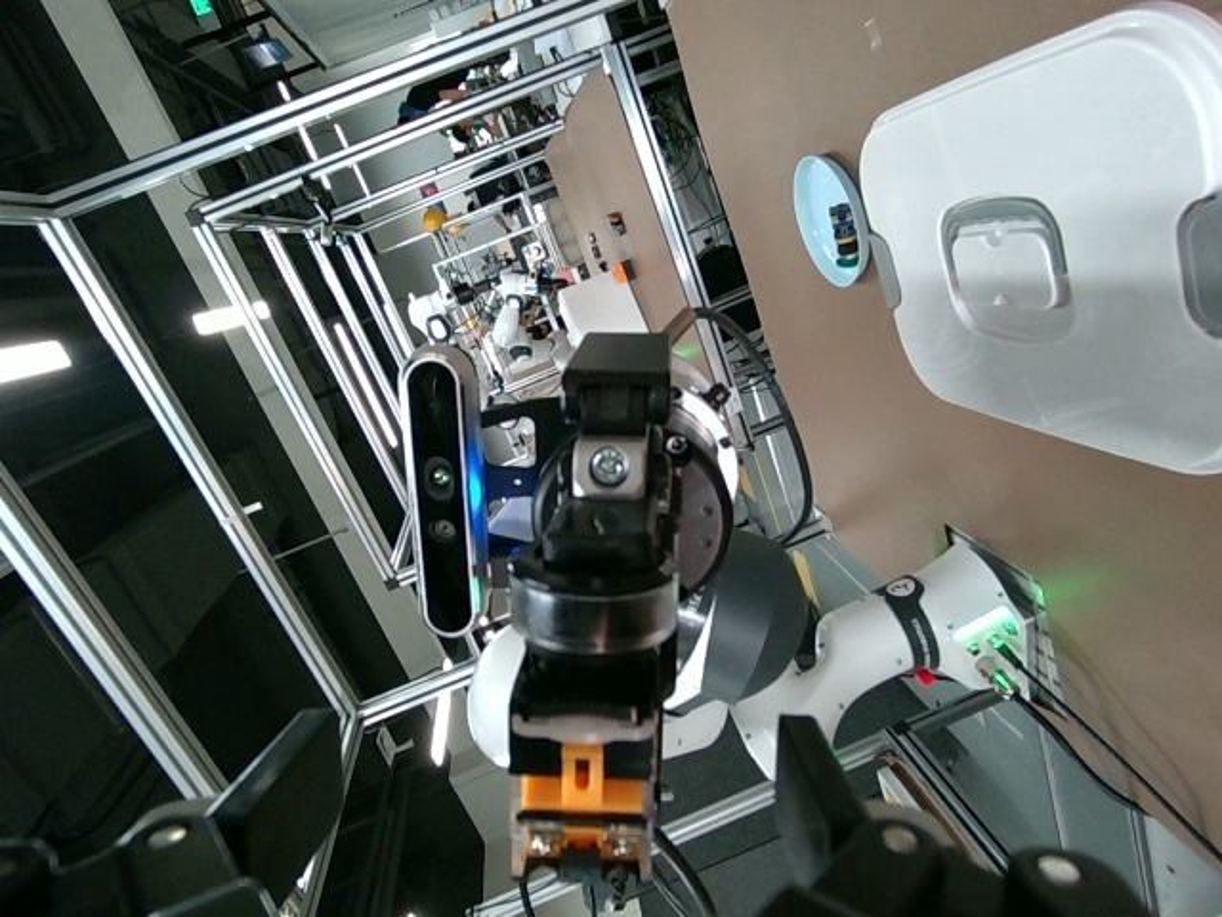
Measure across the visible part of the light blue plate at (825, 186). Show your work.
True size ≈ 18.2 cm
Edge pixels: (815, 155), (848, 285)
Size in the image = √((848 - 815)² + (285 - 155)²) = 134 px
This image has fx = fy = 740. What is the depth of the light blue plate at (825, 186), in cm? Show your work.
Distance = focal length × true size / size in the image = 740 × 18.2 / 134 = 100.5 cm
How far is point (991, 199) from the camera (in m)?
0.47
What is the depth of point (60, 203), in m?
1.28
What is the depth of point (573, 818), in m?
0.24
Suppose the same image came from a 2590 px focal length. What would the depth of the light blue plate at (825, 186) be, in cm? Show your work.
Distance = focal length × true size / size in the image = 2590 × 18.2 / 134 = 351.8 cm
